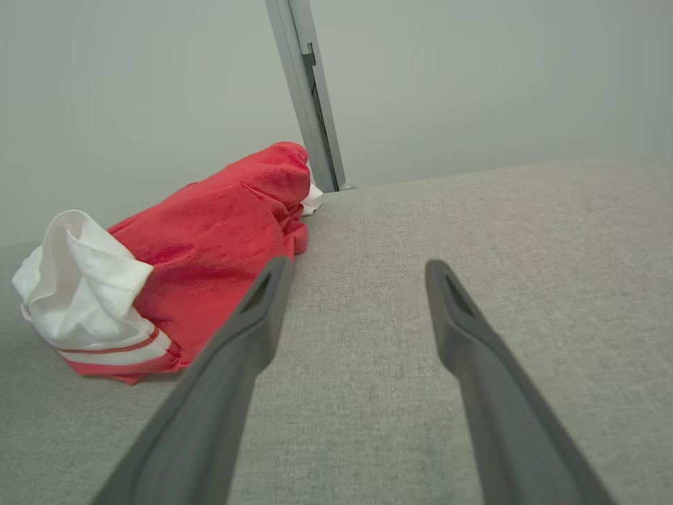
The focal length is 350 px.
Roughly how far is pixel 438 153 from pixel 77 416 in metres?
0.623

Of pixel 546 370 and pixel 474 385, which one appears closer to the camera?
pixel 474 385

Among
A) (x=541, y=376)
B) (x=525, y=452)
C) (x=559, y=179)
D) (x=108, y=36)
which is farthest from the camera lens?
(x=108, y=36)

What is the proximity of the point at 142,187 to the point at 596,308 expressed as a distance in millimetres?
816

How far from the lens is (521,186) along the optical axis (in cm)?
32.4

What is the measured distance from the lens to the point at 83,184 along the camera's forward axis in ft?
2.516

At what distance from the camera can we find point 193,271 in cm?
20.8

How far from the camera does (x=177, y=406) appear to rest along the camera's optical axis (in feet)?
0.206

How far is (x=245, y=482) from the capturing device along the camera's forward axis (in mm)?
158

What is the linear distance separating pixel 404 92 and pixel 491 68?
0.478ft

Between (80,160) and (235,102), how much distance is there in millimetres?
372

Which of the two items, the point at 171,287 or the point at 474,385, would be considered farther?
the point at 171,287

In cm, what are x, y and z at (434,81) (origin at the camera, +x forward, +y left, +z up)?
(56.6, -16.5, 29.1)

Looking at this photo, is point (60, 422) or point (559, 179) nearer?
point (60, 422)

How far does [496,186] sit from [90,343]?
352mm

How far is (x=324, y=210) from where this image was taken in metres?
0.358

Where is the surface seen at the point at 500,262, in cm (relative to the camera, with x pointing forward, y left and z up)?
(23.4, -11.5, -0.7)

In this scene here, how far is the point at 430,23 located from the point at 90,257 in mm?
564

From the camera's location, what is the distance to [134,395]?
0.681ft

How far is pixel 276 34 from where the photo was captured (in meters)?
0.558

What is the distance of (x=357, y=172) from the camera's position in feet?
2.235

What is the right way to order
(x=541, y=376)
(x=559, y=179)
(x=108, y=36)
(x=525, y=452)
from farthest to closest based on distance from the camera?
1. (x=108, y=36)
2. (x=559, y=179)
3. (x=541, y=376)
4. (x=525, y=452)

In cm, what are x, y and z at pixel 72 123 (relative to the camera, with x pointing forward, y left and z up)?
(68.5, 51.4, 25.3)
